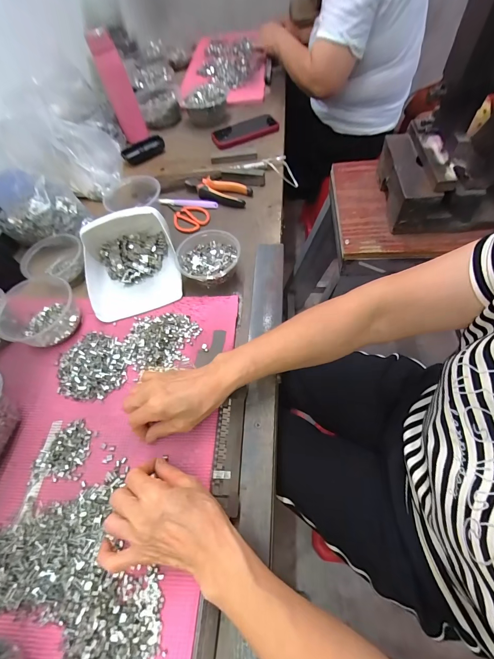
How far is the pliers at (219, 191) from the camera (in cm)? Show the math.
Edge pixels: (185, 184), (252, 196)
True size across the view: about 14.8 cm
Apparent size = sqrt((252 - 185)^2 + (196 - 184)^2) = 68 px
Focal length: about 290 px
Distance from the camera = focal length * true size / apparent size = 290 * 14.8 / 68 = 63.1 cm
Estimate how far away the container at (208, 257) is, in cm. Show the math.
Edge pixels: (176, 256), (240, 256)
True size across the view: about 10.8 cm
Apparent size = 240 - 176 = 64 px
Distance from the camera = focal length * true size / apparent size = 290 * 10.8 / 64 = 48.9 cm
